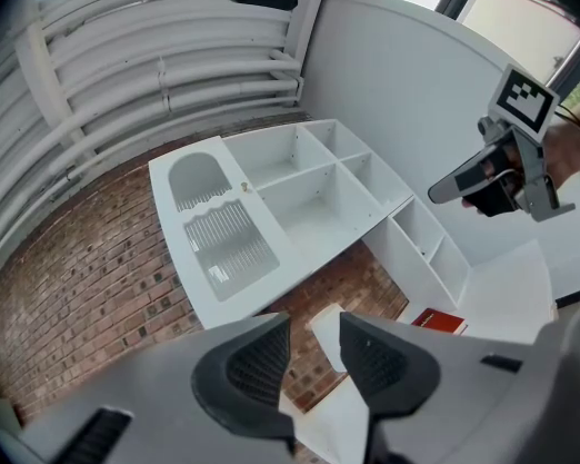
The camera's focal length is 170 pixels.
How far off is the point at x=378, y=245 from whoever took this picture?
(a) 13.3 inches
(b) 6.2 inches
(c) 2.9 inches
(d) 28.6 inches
d
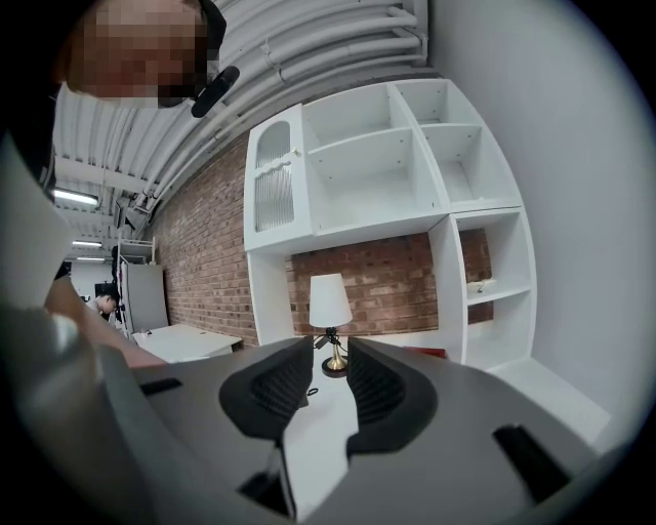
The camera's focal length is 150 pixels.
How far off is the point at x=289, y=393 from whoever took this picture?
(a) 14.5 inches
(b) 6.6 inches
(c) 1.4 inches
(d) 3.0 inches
d
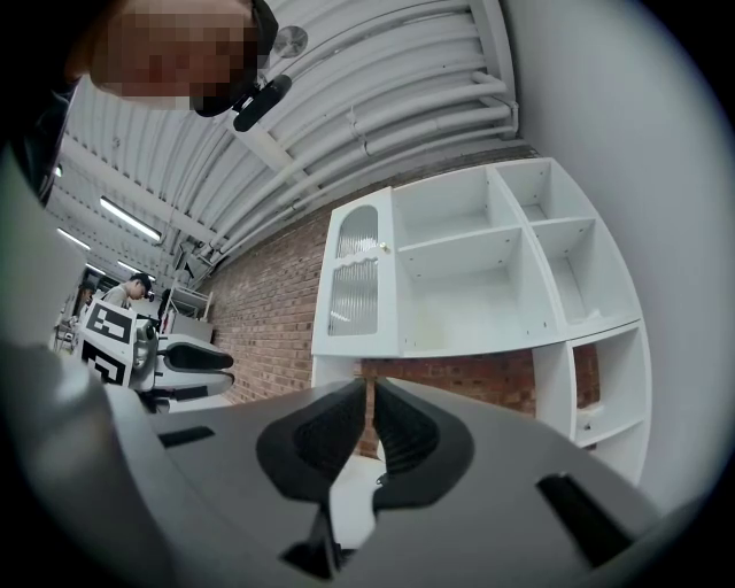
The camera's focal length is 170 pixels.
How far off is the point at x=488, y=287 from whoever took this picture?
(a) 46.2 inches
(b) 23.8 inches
b
